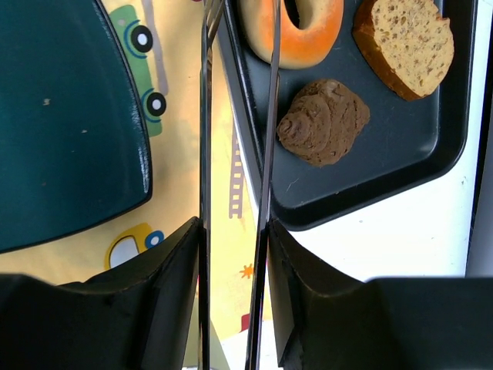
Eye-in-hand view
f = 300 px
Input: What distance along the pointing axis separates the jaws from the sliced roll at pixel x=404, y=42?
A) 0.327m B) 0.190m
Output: B) 0.190m
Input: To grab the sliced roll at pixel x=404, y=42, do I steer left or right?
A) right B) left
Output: A) right
